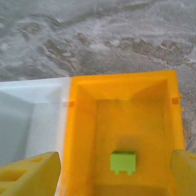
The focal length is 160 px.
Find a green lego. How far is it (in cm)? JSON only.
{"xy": [123, 162], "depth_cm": 19.1}
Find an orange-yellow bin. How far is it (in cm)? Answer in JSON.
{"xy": [175, 114], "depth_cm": 15.5}
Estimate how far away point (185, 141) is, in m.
0.22
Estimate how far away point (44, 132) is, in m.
0.26
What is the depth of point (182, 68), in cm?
24.6
